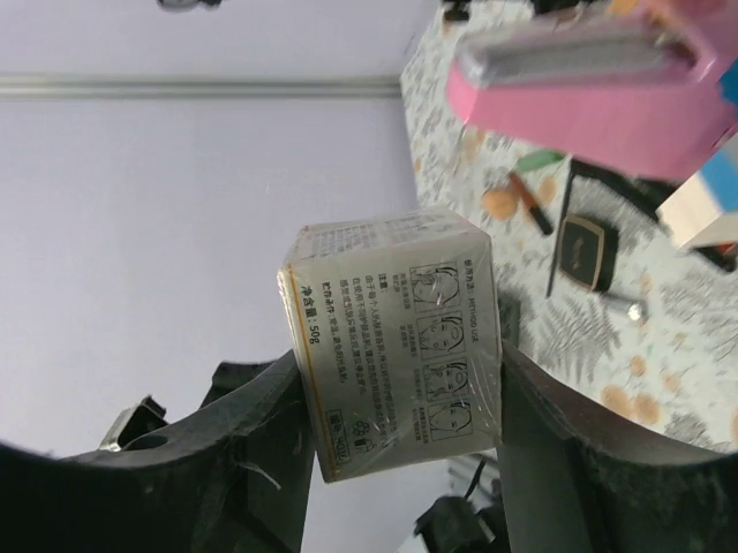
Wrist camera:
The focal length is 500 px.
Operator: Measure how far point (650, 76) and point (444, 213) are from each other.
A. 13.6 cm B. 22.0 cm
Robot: B
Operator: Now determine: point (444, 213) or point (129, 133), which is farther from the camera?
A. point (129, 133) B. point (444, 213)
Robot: A
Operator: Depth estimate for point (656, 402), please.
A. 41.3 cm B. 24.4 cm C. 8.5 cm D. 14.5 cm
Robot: A
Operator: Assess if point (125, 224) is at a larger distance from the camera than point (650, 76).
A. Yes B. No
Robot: A
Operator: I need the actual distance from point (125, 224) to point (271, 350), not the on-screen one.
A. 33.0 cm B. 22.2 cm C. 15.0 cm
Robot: A
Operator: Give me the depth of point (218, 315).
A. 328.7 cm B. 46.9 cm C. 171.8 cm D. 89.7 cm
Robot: D
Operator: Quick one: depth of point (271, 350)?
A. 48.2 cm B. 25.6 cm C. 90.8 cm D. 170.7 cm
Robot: C
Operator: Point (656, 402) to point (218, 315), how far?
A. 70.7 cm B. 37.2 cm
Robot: A
